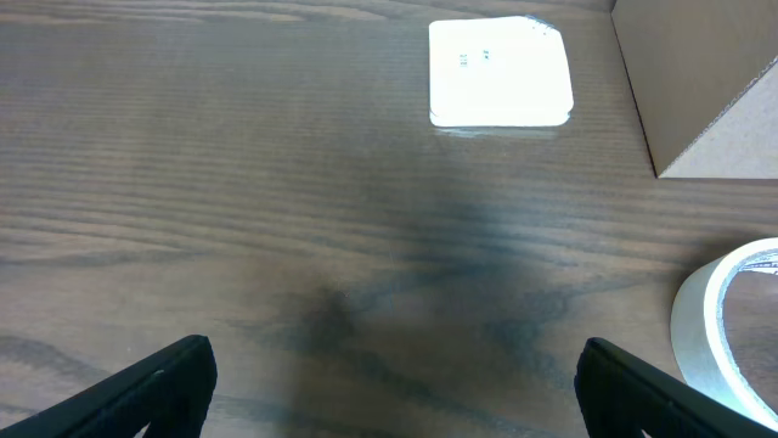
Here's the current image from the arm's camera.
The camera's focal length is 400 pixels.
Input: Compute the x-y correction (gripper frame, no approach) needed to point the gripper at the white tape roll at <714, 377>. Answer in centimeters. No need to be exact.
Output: right by 12 centimeters, down by 5 centimeters
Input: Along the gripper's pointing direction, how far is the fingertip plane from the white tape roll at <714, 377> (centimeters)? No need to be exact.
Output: roughly 4 centimeters
